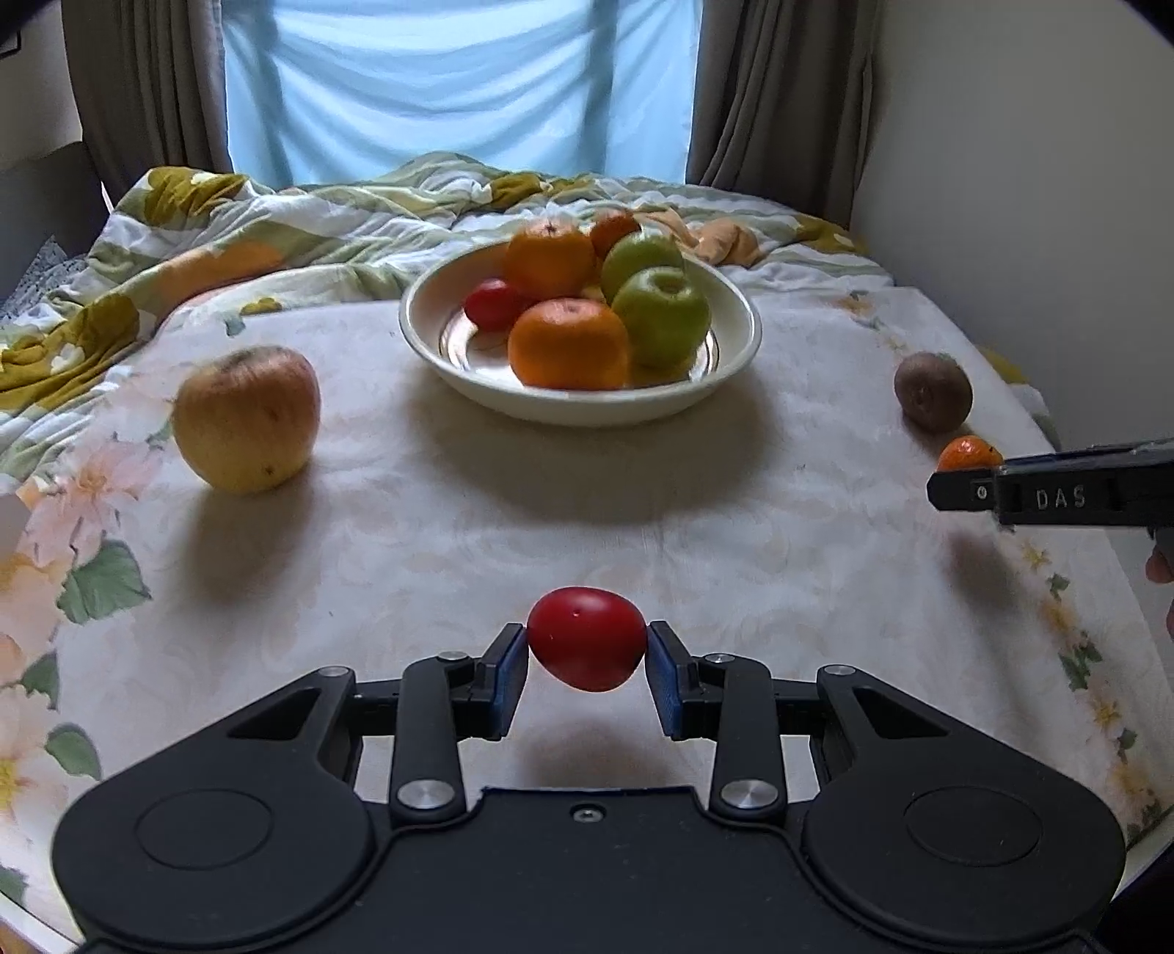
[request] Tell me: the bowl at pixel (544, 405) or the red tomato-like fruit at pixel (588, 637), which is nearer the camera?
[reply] the red tomato-like fruit
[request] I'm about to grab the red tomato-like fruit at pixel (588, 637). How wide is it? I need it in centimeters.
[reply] 3.2 centimetres
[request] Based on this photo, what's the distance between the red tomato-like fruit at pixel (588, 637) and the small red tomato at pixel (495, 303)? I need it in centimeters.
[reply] 22.0 centimetres
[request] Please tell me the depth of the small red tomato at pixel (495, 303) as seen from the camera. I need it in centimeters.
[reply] 29.0 centimetres
